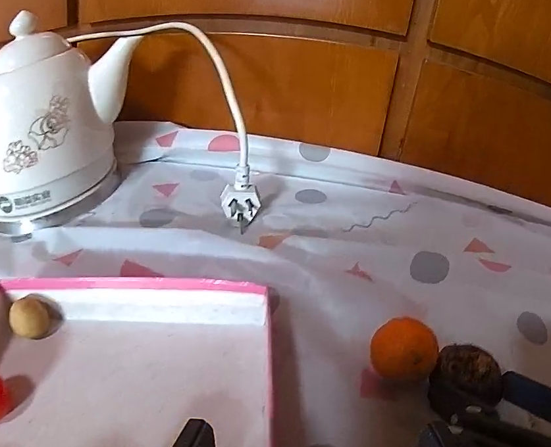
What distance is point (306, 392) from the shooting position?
199 millimetres

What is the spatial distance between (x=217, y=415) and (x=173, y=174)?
0.902 ft

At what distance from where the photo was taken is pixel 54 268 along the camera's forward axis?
26.3 cm

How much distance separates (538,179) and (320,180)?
250mm

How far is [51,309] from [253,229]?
16.7 cm

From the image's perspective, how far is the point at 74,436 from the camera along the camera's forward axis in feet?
0.543

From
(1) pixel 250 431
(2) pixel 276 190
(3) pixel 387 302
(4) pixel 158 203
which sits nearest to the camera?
(1) pixel 250 431

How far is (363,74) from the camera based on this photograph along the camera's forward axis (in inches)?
15.25

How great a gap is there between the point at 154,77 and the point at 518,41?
1.246ft

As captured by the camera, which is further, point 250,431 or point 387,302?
point 387,302

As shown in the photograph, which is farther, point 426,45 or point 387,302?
point 426,45

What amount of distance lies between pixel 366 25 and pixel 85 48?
1.016 feet

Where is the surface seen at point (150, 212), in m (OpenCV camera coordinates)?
(-0.106, -0.012, 0.335)

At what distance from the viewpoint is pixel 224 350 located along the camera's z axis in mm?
217

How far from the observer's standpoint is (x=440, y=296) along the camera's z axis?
277 millimetres

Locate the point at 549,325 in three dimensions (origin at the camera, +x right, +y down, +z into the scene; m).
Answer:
(0.221, 0.071, 0.265)

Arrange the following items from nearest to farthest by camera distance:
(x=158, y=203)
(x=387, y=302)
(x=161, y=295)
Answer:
(x=161, y=295) → (x=387, y=302) → (x=158, y=203)

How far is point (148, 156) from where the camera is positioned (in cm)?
42.2

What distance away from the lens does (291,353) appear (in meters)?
0.220

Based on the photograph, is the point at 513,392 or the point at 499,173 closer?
the point at 513,392

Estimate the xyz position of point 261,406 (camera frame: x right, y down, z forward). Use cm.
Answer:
(-0.8, 9.2, 18.9)

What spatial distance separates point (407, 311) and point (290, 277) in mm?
84

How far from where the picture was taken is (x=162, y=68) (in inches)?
16.38
